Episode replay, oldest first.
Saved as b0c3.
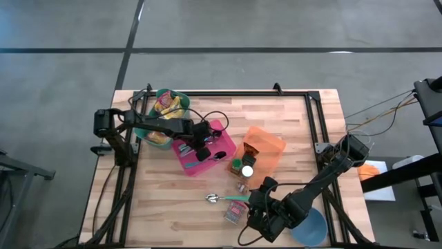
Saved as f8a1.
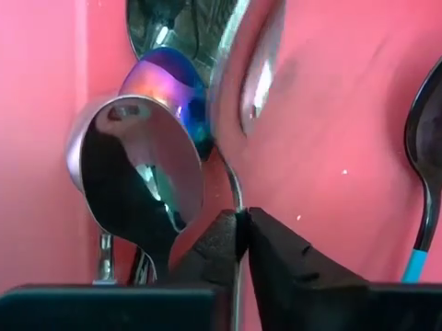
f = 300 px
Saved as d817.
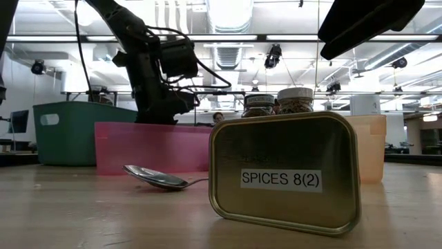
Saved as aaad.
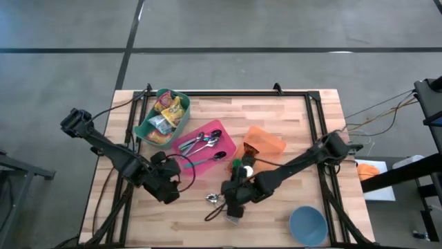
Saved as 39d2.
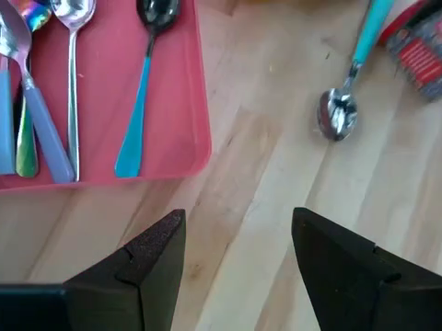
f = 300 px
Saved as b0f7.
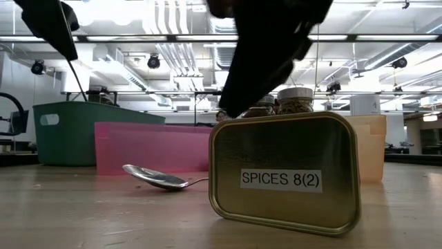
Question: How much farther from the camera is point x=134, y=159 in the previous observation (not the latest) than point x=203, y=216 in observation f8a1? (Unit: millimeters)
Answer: 135 mm

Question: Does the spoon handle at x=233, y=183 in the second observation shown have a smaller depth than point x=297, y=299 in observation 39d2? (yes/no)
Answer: Yes

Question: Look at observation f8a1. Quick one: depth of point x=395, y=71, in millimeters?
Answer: 123 mm

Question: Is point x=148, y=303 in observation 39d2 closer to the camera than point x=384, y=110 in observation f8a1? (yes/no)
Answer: Yes

